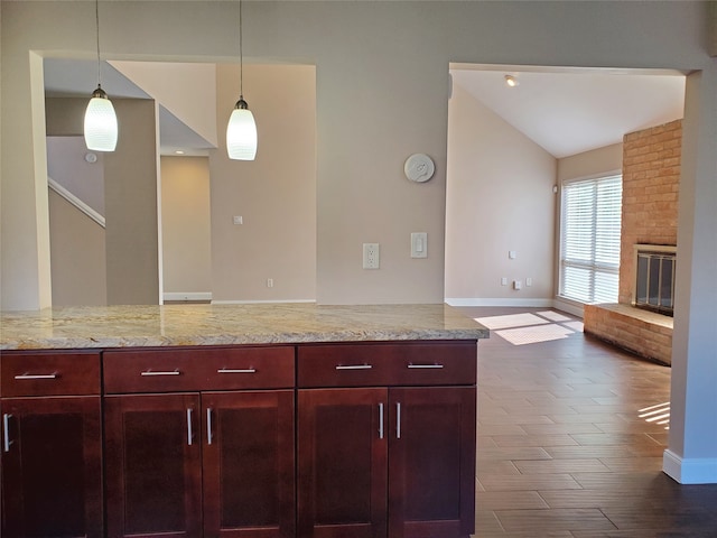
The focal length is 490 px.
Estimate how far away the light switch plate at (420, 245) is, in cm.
243.9
